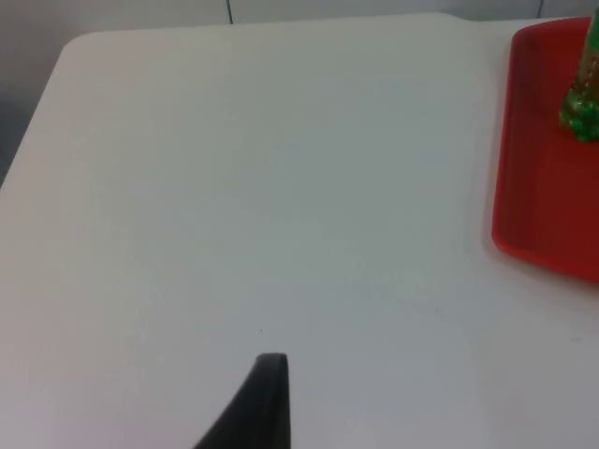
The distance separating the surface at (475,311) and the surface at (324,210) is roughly 6in.
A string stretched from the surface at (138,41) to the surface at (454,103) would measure 16in.
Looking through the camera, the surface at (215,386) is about 17in away.
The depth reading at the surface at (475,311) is 18in.
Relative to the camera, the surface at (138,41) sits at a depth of 29in.
